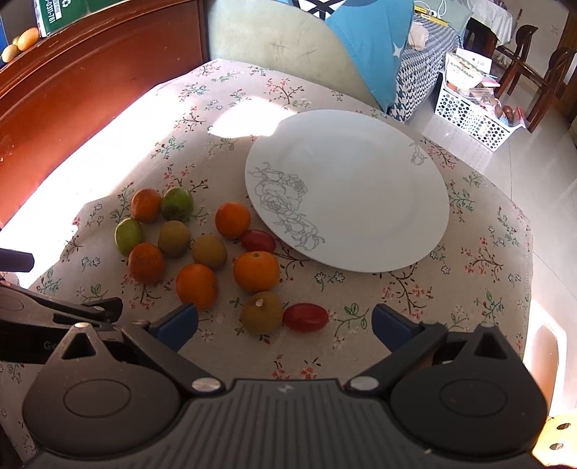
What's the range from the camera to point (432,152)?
about 288 millimeters
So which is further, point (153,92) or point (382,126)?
point (153,92)
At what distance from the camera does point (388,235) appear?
about 222 millimeters
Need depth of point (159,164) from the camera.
about 261 millimeters
